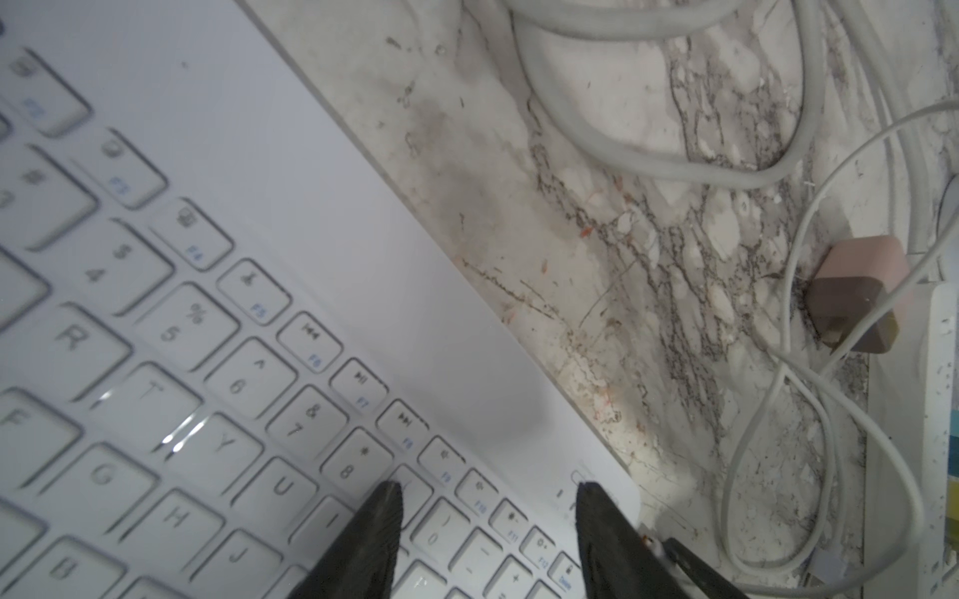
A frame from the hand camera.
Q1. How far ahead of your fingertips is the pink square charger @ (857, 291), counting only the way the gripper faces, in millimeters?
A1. About 91 millimeters along the axis.

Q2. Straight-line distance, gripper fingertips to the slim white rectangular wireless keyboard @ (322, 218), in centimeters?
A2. The fingertips are 8.3 centimeters from the slim white rectangular wireless keyboard @ (322, 218).

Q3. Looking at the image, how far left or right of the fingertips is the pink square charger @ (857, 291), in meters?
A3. About 0.187 meters to the right, I think.

